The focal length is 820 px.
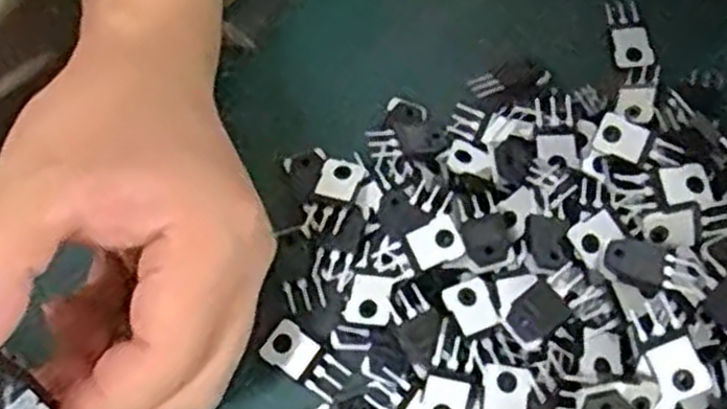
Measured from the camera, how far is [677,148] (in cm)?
28.7

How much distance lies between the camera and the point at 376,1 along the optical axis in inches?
13.49

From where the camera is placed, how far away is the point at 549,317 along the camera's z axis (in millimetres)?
263

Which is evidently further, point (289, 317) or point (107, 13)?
point (289, 317)

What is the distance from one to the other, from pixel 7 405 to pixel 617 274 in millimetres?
181

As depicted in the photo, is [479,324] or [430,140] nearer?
[479,324]

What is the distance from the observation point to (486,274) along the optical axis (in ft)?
0.914

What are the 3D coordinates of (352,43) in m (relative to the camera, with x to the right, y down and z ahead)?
(-0.004, -0.067, 0.335)

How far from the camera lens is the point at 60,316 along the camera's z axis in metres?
0.264

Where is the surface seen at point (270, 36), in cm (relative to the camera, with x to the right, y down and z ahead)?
(-3.8, -7.0, 33.8)

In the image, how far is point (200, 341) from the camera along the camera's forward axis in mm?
233

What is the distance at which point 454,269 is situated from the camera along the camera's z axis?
282mm

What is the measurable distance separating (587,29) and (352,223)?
0.423 ft

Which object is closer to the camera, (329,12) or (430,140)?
(430,140)

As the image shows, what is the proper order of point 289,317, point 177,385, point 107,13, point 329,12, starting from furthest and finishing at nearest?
point 329,12 → point 289,317 → point 107,13 → point 177,385

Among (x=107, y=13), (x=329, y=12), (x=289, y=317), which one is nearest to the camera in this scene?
(x=107, y=13)

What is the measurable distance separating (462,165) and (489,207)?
0.061ft

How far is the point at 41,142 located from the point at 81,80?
2.5 centimetres

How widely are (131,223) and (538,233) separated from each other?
0.431ft

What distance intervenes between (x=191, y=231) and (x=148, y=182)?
0.061 feet

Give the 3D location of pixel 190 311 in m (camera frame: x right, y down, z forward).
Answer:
(-0.047, 0.029, 0.233)

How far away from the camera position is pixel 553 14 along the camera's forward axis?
338mm

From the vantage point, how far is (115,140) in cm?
24.1
